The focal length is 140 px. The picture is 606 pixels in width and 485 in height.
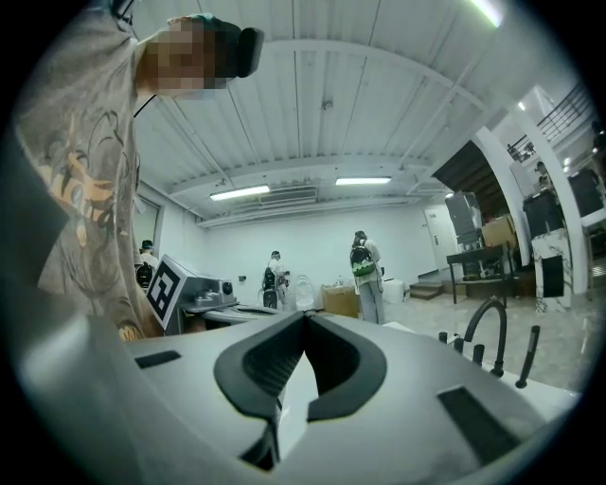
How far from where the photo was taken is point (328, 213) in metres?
3.746

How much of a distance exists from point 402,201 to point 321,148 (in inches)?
110.73

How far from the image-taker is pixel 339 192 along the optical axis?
350.4 cm

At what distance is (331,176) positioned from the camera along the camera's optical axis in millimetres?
2836

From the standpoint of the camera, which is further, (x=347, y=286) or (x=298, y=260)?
(x=298, y=260)

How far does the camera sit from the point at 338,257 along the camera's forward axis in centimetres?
348.7

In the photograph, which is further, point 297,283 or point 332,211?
point 332,211

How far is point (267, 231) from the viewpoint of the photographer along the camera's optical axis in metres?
3.670

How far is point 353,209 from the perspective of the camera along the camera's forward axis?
12.346 feet

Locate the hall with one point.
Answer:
[365,275]

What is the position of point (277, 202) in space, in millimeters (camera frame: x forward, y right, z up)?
(3124, -563, 812)

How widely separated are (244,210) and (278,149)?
1.864 metres

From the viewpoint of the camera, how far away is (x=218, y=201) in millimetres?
3064

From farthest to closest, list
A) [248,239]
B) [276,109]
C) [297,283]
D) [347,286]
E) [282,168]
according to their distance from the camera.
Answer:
[248,239] > [297,283] > [347,286] > [282,168] > [276,109]

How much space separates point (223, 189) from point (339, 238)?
292.1cm

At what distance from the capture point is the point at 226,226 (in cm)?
372.3

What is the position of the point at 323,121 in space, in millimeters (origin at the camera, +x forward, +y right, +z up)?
(1591, 271, 1561)

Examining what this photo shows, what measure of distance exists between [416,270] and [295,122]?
14.518 feet
